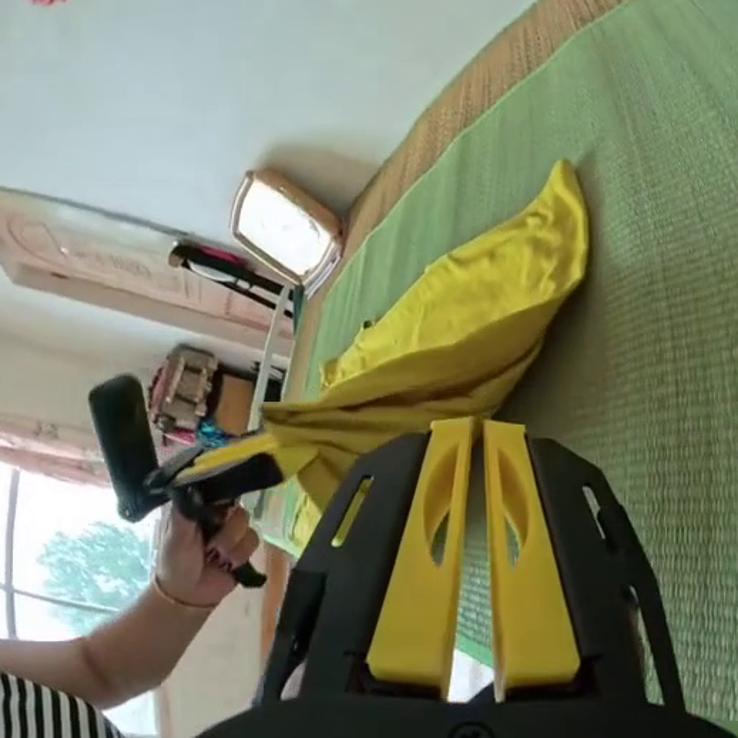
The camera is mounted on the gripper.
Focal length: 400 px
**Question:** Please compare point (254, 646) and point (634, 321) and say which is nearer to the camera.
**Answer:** point (634, 321)

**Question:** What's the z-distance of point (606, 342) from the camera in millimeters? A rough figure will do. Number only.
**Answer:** 239

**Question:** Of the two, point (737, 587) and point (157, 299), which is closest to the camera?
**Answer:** point (737, 587)

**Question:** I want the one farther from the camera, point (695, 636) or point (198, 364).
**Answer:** point (198, 364)

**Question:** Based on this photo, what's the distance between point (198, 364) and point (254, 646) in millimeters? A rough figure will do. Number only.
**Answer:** 2269

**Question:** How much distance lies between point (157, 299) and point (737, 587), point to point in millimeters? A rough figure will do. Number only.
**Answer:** 2544

